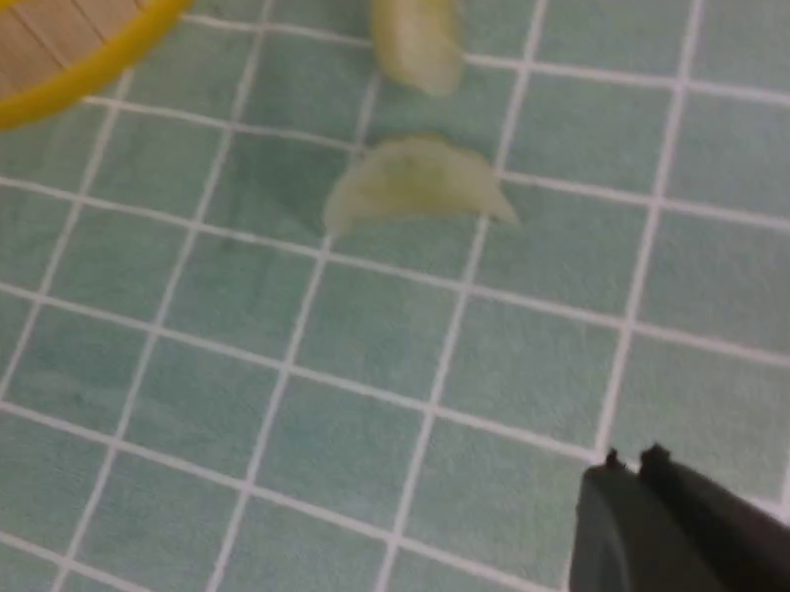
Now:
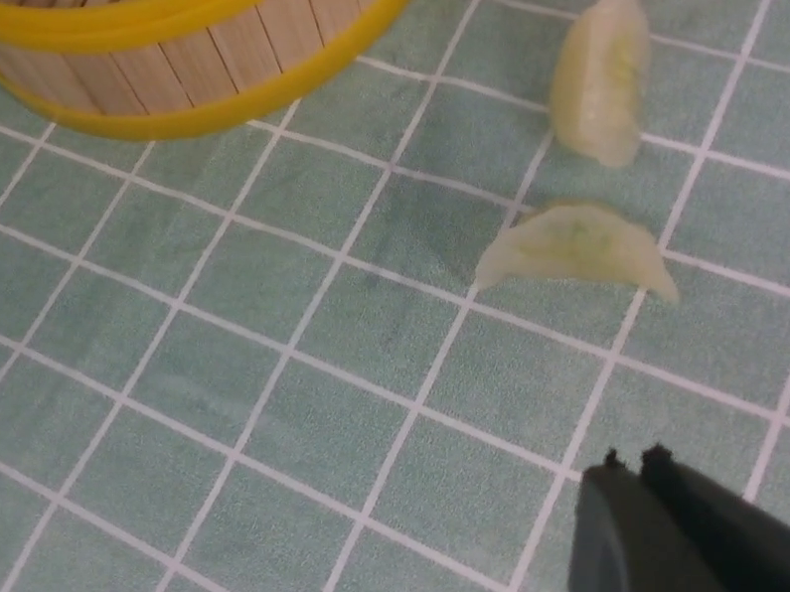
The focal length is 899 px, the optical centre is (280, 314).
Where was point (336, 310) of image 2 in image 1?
[195, 280]
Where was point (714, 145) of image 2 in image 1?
[537, 56]
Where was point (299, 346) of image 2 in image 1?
[166, 323]
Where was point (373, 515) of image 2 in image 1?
[257, 481]
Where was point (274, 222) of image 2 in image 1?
[124, 199]
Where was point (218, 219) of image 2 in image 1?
[68, 204]
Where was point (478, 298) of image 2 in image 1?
[333, 248]
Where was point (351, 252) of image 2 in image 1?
[204, 219]
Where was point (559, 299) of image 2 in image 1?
[409, 237]
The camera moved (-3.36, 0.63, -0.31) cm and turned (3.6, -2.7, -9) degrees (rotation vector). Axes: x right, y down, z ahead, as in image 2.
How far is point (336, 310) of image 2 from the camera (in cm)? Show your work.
In image 1: (195, 280)
Lens distortion: small
With the camera's turn undone = (195, 280) rotated by (-3.6, 2.7, 9) degrees = (239, 327)
Parallax in x = 239 - 336 = -97 px
Pixels from centre = 239 - 280 = -41 px
Depth = (focal length * move right - pixels from centre * move ahead) / parallax = (899 * (-3.36) - (-41) * (-0.31)) / (-97) = (-3020.64 - 12.71) / (-97) = -3033.35 / (-97) = 31.3 cm
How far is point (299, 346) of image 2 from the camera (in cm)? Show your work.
In image 1: (166, 323)
Lens distortion: small
With the camera's turn undone = (166, 323) rotated by (-3.6, 2.7, 9) degrees = (204, 365)
Parallax in x = 204 - 299 = -95 px
Pixels from centre = 204 - 280 = -76 px
Depth = (focal length * move right - pixels from centre * move ahead) / parallax = (899 * (-3.36) - (-76) * (-0.31)) / (-95) = (-3020.64 - 23.56) / (-95) = -3044.2 / (-95) = 32.0 cm
